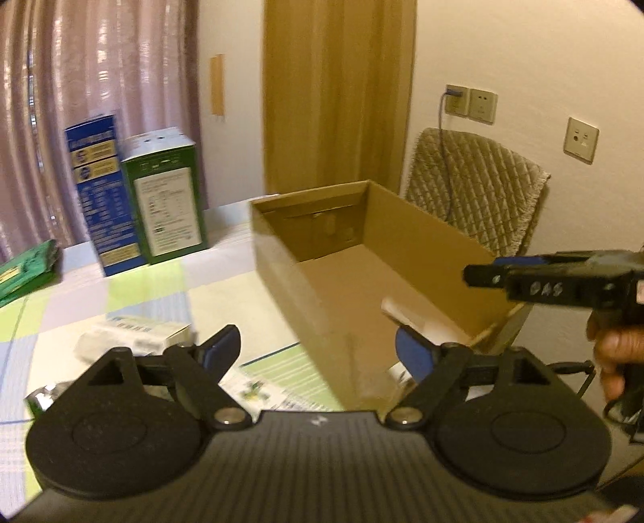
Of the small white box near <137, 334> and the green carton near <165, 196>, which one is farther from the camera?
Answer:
the green carton
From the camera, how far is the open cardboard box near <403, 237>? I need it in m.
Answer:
about 0.464m
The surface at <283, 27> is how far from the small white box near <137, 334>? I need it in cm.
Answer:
about 69.1cm
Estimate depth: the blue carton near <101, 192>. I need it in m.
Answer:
about 0.387m
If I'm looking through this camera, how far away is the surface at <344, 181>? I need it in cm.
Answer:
about 87.4cm
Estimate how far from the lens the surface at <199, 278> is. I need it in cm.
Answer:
about 47.5cm
